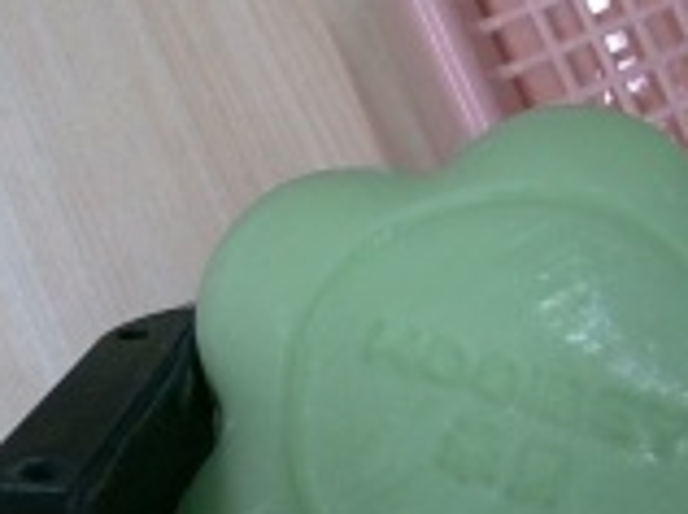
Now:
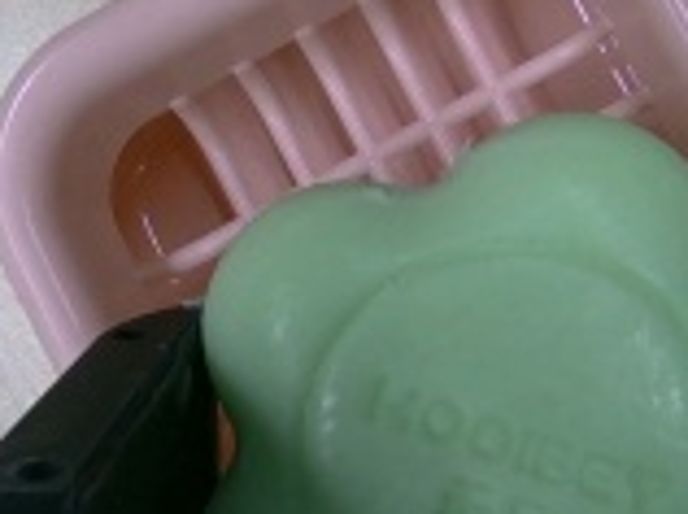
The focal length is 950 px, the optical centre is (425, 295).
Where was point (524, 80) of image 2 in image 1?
out of view
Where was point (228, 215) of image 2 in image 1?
out of view
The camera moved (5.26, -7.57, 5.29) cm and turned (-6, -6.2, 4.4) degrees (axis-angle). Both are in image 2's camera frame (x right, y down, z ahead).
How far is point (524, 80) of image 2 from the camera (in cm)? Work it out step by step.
In image 1: out of view, so can't triangulate
Depth by eye ~ 11.6 cm
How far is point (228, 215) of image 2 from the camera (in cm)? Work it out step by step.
In image 1: out of view, so can't triangulate
Depth by eye ~ 12.5 cm
